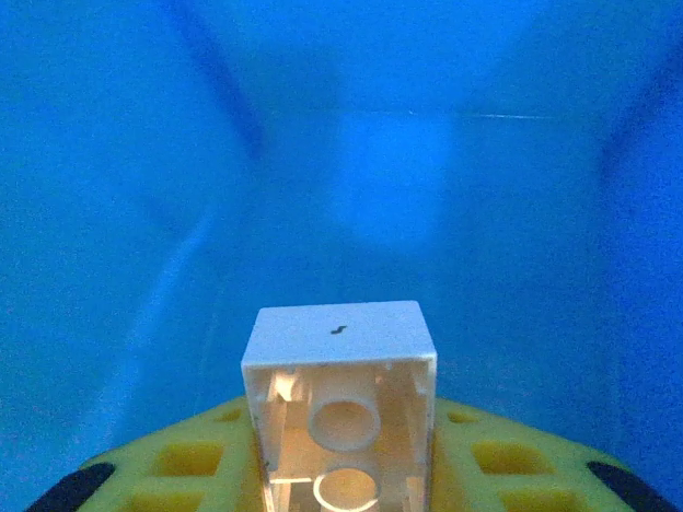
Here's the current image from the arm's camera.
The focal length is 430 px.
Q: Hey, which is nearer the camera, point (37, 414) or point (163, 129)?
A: Point (37, 414)
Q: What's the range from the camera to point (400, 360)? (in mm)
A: 69 mm
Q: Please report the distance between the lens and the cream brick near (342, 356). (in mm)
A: 69 mm
